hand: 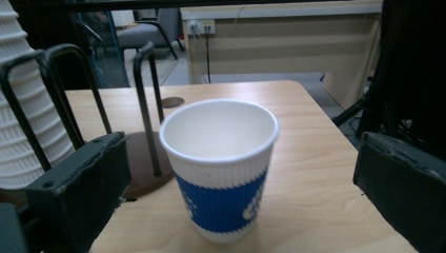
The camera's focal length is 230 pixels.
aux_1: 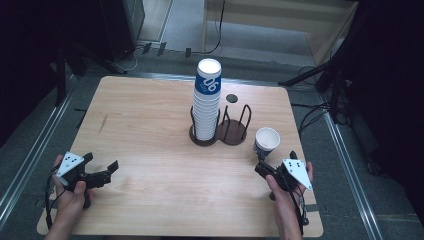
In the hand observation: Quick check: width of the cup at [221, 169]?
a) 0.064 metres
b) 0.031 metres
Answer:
a
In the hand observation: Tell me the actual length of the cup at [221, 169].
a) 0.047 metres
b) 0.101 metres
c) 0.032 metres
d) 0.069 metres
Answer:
b
